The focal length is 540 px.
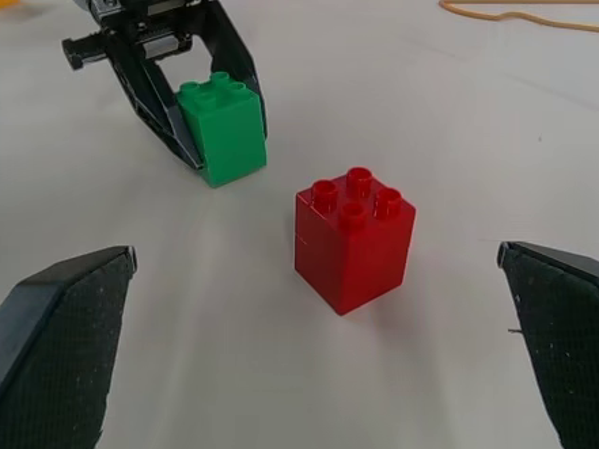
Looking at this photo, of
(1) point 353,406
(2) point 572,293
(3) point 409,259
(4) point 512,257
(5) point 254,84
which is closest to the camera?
(2) point 572,293

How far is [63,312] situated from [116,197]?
185mm

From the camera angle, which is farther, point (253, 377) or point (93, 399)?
point (253, 377)

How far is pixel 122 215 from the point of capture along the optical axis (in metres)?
0.237

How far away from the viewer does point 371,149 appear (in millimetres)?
281

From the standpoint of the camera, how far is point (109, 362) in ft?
0.290

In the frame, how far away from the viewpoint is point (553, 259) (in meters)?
0.086

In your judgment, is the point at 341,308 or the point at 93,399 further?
the point at 341,308

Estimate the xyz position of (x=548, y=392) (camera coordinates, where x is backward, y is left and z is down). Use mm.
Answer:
(-86, -40, 27)

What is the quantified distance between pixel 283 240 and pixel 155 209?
0.061 metres

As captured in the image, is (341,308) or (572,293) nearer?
(572,293)

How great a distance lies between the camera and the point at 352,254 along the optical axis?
7.10 inches

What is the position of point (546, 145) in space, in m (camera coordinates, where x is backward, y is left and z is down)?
(-0.286, -0.132, -0.042)

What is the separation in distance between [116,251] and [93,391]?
2.7 centimetres

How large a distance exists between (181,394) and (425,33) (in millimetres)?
359

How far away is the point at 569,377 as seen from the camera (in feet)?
0.261

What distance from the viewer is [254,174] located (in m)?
0.263

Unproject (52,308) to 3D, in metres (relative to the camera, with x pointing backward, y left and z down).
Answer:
(-0.070, 0.032, 0.011)

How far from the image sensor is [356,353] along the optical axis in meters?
0.181

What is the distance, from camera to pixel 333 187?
0.191m

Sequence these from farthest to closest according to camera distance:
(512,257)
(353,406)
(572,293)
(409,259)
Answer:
(409,259) > (353,406) > (512,257) > (572,293)

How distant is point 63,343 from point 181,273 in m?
0.141
